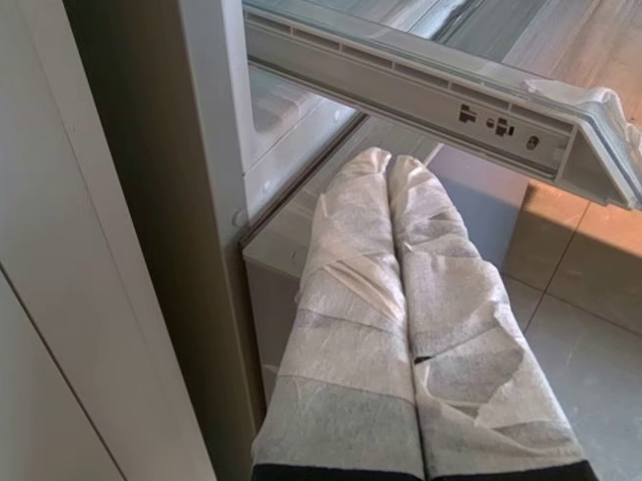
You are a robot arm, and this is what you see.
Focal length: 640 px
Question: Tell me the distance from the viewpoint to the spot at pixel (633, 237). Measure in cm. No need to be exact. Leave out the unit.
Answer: 148

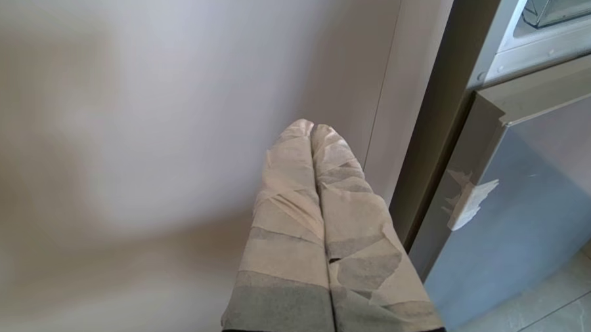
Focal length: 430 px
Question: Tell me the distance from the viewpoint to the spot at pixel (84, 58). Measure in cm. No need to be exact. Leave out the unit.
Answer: 29

